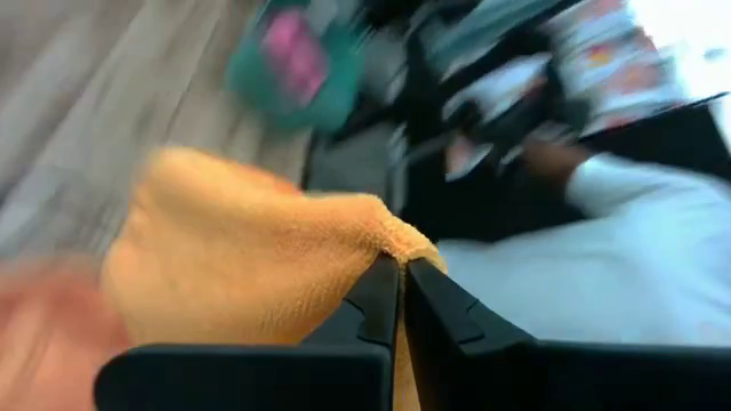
deeper object, the spot at pixel column 410, row 323 vs the spot at pixel column 87, row 139 = spot at pixel column 87, row 139
nearer the camera, the spot at pixel column 87, row 77 or the spot at pixel column 47, row 204 = spot at pixel column 47, row 204
camera-to-spot at pixel column 435, row 391 distance (mm) = 71
deeper of the spot at pixel column 244, row 137 and the spot at pixel column 59, row 172 = spot at pixel column 244, row 137
